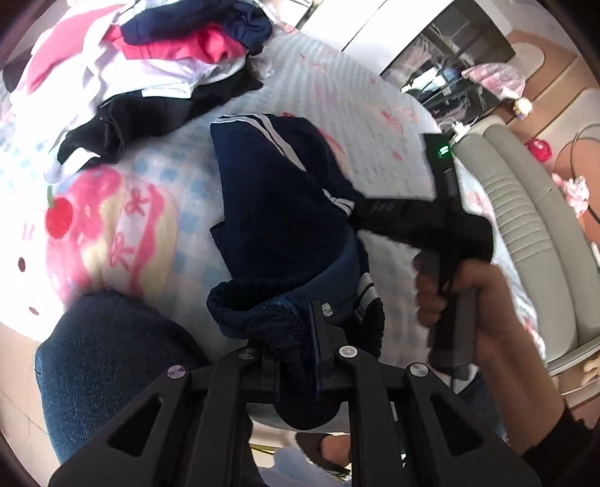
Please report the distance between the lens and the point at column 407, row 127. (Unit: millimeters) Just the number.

804

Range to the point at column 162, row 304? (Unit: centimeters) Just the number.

13.4

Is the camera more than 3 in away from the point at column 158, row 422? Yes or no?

No

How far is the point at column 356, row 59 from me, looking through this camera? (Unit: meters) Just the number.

1.428

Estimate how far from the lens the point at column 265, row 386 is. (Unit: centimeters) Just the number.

6.6

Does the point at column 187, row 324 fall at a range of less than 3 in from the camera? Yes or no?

No

